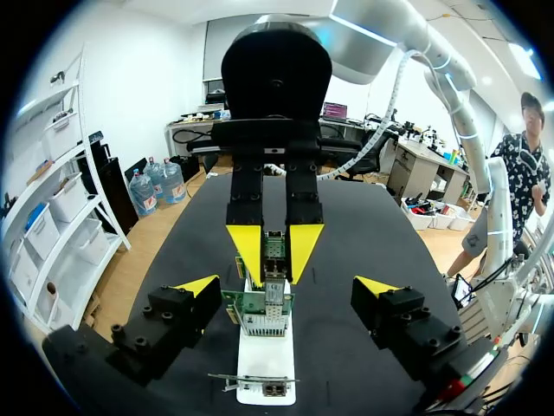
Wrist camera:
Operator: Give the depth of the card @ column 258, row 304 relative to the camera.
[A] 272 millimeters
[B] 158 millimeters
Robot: B
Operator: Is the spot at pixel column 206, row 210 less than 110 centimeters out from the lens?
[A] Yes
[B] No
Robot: A
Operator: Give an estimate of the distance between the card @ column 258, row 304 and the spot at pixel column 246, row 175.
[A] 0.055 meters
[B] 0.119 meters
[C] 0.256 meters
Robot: B
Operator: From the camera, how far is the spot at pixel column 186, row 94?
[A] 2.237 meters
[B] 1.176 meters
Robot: A
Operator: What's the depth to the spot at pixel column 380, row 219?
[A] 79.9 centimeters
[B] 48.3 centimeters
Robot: B
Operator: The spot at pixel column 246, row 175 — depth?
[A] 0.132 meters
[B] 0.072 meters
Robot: A
